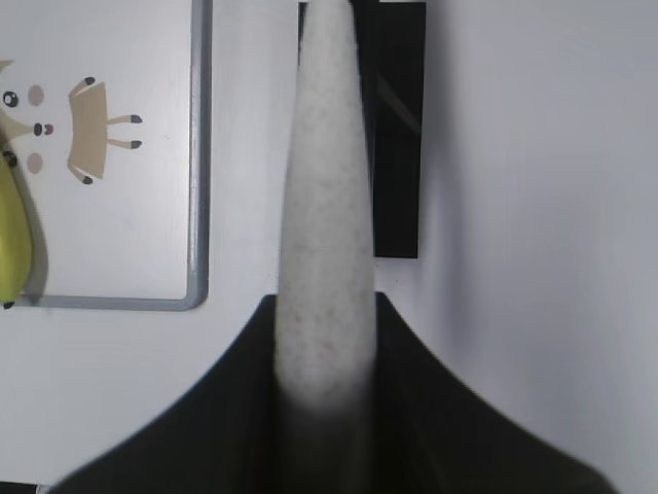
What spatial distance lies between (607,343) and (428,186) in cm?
14.3

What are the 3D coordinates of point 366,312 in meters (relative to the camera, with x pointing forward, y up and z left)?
(0.087, -0.015, -0.006)

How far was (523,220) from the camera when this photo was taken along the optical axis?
30.9 centimetres

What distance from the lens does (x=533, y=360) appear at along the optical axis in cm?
31.1

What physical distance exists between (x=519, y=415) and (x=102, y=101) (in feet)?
1.066

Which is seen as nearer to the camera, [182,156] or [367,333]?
[367,333]

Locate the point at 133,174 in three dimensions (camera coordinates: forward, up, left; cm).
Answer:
(32.0, 3.4, 12.5)

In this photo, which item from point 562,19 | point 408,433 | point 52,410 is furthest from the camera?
point 52,410

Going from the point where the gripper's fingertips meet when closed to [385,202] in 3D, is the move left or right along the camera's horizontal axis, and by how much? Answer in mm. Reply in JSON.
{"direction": "right", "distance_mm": 34}

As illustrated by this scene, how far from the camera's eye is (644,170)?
0.994ft

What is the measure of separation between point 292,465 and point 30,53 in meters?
0.337

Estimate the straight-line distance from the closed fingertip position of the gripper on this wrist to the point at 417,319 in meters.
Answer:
0.205

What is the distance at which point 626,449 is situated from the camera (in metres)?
0.309

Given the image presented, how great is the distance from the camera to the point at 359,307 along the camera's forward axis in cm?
8.6

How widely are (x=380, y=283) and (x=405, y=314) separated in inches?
0.97

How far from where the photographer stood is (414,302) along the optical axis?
31.6 cm

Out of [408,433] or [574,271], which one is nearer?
[408,433]

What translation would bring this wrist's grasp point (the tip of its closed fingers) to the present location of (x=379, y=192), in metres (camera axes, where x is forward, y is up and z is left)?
(0.189, 0.047, -0.031)

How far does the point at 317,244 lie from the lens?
8.6 cm

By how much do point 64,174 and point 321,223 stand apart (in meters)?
0.292

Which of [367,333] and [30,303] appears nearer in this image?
[367,333]

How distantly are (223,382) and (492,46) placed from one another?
28.7 cm

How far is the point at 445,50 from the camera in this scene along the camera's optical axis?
1.015 ft

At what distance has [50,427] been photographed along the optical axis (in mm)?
334

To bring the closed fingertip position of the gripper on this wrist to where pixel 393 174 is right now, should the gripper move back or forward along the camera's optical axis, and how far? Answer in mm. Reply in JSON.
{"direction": "forward", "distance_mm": 188}

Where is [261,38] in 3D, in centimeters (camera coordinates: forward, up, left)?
(31.6, 11.8, 4.3)

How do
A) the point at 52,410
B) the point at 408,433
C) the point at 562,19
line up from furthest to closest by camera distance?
the point at 52,410 → the point at 562,19 → the point at 408,433
